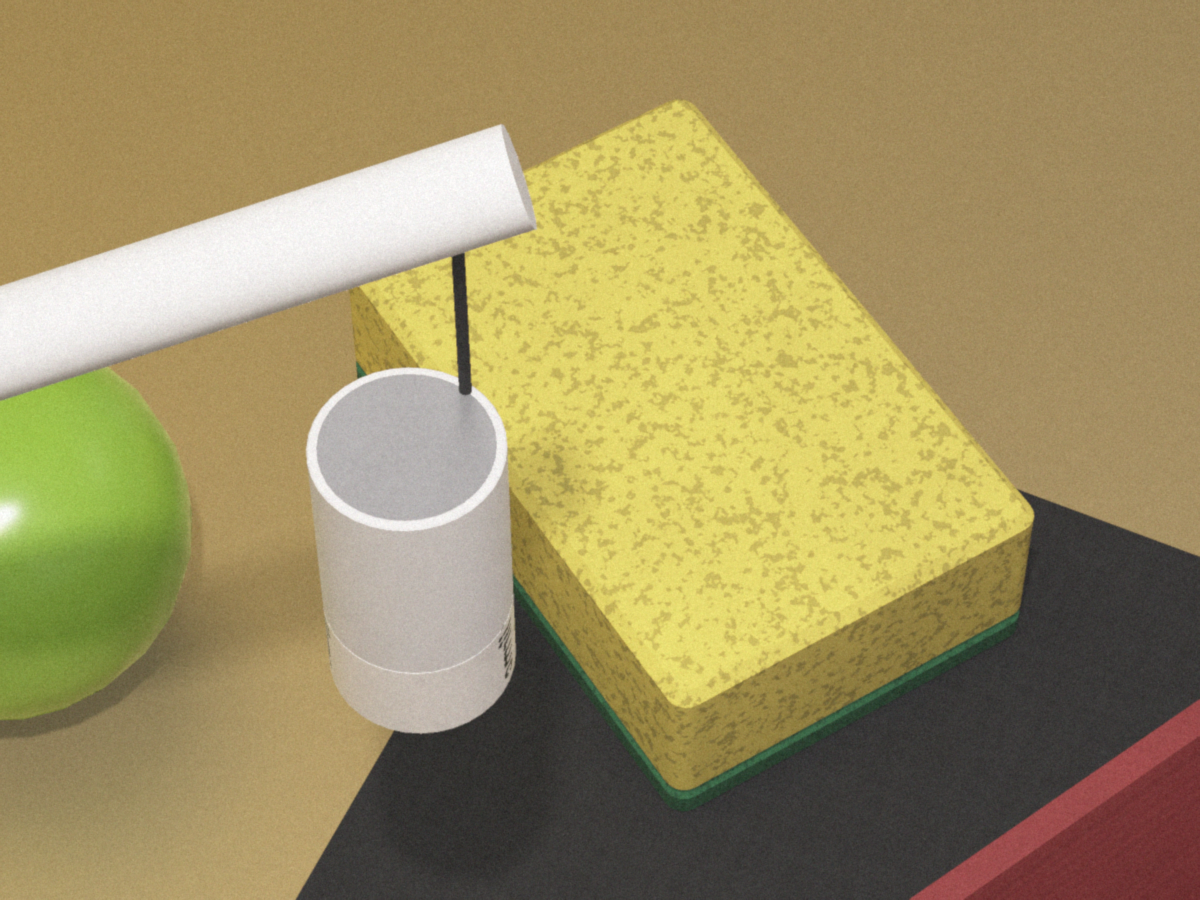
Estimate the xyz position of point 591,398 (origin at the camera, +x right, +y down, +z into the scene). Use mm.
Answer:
(-1, -9, 667)

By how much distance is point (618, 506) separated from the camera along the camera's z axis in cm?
65.4

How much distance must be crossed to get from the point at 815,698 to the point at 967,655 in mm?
35

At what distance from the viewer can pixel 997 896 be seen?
0.574m

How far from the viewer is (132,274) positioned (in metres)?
0.474

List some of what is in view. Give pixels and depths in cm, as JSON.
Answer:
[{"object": "battery", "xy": [414, 548], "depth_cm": 49.9}]

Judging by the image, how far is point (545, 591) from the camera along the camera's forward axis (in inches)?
26.26

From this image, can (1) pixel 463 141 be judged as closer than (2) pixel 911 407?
Yes

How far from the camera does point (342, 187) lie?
18.61 inches

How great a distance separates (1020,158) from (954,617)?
12.0 centimetres

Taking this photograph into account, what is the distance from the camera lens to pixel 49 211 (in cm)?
73.8

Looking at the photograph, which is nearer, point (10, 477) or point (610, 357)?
point (10, 477)

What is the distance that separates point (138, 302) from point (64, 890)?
20.4 centimetres

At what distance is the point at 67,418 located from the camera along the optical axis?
2.093 ft

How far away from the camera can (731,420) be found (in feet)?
2.178

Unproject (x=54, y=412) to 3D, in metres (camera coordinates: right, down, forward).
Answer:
(-0.089, -0.006, 0.638)
